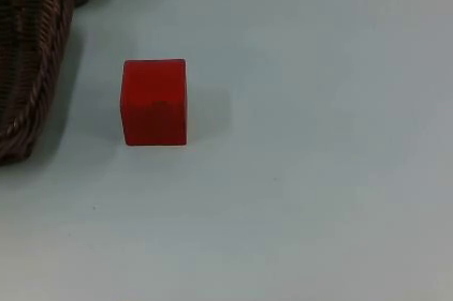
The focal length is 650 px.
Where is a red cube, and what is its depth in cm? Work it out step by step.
Position in the image: (154, 85)
Edges: (153, 60), (153, 145)
Apparent size = 145 - 60 = 85 px
Actual size ≈ 6.6 cm
Distance from the camera = focal length · actual size / apparent size = 650 · 6.6 / 85 = 50.5 cm
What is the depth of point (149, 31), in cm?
61.3
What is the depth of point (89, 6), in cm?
64.1
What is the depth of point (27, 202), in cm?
48.8
